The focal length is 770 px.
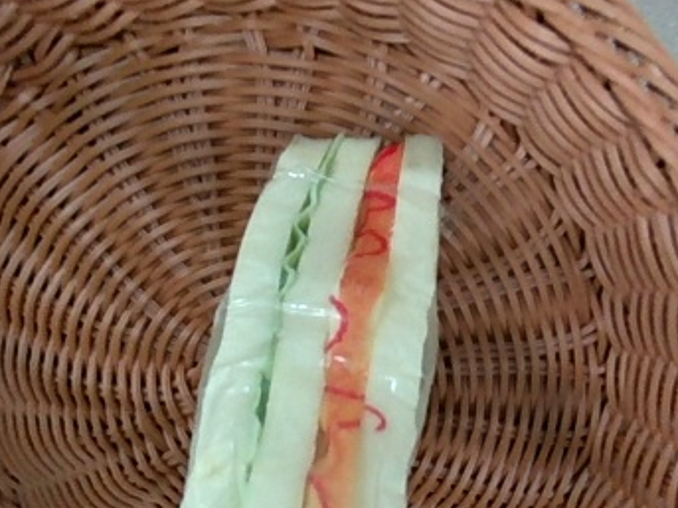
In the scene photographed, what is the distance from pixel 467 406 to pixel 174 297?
0.101m

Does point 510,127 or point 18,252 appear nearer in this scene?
point 510,127

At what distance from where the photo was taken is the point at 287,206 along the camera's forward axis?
20.9 cm

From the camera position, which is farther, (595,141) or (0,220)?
(0,220)

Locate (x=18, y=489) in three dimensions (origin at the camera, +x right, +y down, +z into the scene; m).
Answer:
(-0.114, 0.085, 0.282)

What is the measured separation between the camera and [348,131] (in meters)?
0.234

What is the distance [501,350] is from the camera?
23.9cm

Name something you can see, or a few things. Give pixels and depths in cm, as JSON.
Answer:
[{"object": "sandwich", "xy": [313, 463], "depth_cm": 16.3}, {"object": "basket", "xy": [627, 244], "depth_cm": 21.1}]

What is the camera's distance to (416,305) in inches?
7.40

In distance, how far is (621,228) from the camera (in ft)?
0.692

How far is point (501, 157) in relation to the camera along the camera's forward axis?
0.230 meters

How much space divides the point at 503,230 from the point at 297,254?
0.069 meters

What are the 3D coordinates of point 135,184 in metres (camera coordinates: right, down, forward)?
(-0.062, -0.020, 0.248)

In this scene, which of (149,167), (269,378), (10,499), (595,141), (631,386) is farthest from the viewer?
(10,499)

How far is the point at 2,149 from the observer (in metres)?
0.255

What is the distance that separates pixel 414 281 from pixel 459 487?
9.7cm

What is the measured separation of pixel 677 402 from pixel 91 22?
0.646ft

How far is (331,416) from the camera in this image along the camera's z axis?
0.170 m
